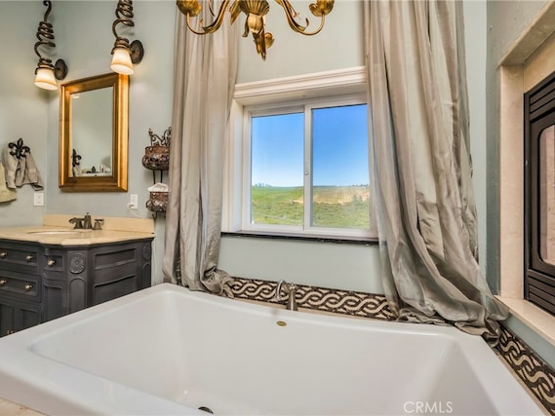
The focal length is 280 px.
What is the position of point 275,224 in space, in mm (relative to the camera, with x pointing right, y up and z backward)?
(-10, -111, -1853)

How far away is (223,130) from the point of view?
1.64 m

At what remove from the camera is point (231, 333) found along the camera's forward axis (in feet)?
4.54

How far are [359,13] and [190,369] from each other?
208 centimetres

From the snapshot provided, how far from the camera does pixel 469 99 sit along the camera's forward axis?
130cm

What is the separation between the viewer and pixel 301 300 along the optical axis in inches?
59.7

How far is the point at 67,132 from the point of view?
2313mm

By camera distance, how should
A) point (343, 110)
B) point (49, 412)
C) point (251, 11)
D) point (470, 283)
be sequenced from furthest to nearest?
1. point (343, 110)
2. point (470, 283)
3. point (251, 11)
4. point (49, 412)

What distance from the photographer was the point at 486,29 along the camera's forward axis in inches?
50.6

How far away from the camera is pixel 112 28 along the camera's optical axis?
6.84 feet

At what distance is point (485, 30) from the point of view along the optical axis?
1.29 metres

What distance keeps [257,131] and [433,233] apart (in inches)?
50.0

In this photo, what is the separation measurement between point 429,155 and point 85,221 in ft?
7.75

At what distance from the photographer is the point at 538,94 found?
3.32 ft

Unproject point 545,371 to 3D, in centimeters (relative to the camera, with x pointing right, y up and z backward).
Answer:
(81, -49, -82)

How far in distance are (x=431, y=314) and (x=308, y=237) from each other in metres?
0.68

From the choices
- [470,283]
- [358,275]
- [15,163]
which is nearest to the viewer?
[470,283]

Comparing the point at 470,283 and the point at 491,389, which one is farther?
the point at 470,283

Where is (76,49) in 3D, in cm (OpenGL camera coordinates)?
(-165, 131, -231)

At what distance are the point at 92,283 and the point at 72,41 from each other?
2.05 metres

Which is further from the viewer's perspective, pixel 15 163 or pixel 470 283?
pixel 15 163

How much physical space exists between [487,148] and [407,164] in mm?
409

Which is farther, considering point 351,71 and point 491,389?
point 351,71
